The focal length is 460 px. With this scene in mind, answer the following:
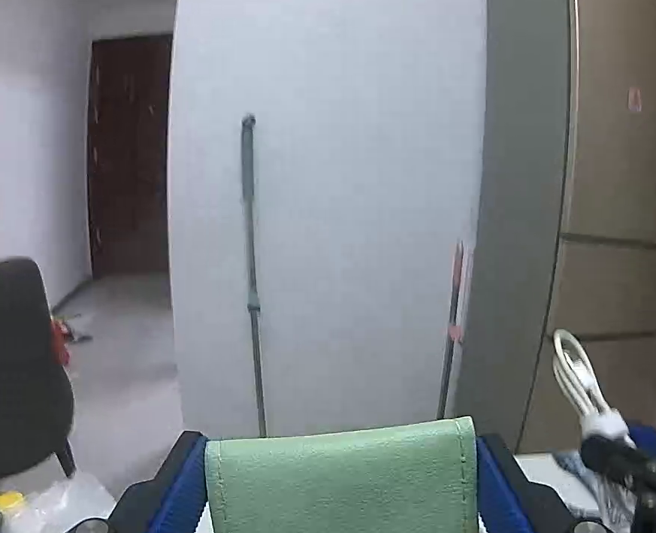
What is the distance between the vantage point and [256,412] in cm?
146.5

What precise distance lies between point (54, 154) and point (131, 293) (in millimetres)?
1290

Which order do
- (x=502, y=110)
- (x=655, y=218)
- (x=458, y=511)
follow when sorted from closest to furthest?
(x=458, y=511)
(x=655, y=218)
(x=502, y=110)

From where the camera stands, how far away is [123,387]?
2110 mm

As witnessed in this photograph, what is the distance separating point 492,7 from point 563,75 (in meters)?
0.49

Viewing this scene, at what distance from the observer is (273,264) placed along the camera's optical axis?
1.37 m

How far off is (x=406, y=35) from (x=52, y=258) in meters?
2.88

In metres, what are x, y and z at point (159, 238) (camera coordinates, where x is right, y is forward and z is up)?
(-1.462, 3.843, 0.264)

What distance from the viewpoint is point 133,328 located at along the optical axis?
2.84 meters

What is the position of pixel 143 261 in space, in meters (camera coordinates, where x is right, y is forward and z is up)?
(-1.633, 3.869, 0.074)

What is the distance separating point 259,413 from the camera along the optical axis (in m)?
1.45

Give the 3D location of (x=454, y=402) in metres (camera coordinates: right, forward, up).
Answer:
(0.463, 1.586, -0.489)

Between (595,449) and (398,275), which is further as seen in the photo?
(398,275)

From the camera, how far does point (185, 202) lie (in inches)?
50.81

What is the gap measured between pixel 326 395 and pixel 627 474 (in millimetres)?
1393

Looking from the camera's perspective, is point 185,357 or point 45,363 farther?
point 185,357

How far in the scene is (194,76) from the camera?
1.21 meters

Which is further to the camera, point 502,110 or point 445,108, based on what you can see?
point 445,108

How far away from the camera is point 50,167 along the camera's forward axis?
9.411ft

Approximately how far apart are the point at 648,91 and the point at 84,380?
263.2 cm

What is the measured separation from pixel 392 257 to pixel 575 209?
60.9cm

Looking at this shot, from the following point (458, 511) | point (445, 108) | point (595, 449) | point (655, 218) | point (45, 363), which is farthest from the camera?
point (445, 108)

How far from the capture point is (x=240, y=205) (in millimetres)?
1317
